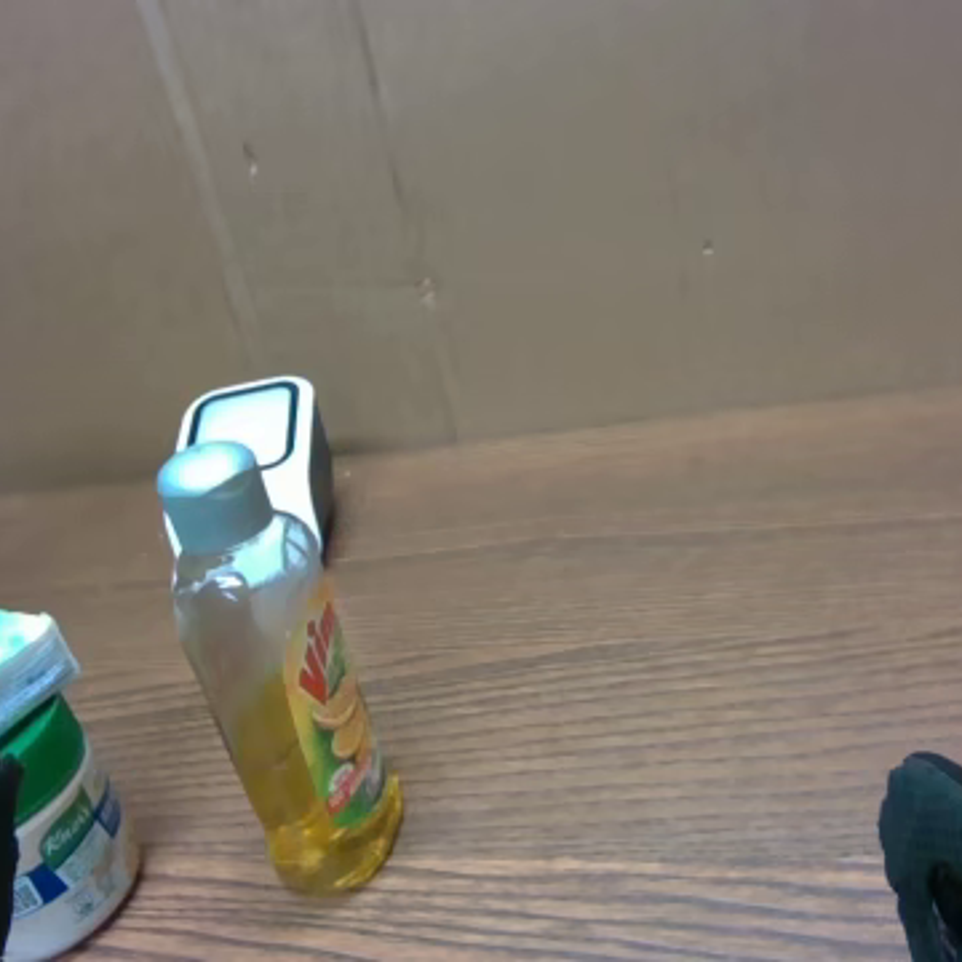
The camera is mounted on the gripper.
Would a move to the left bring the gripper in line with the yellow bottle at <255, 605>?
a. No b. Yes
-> b
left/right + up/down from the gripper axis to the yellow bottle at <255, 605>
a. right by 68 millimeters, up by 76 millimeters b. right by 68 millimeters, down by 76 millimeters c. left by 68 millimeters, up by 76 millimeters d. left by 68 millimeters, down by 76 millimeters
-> d
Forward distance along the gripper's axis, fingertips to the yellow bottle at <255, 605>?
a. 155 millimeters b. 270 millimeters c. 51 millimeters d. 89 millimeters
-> a
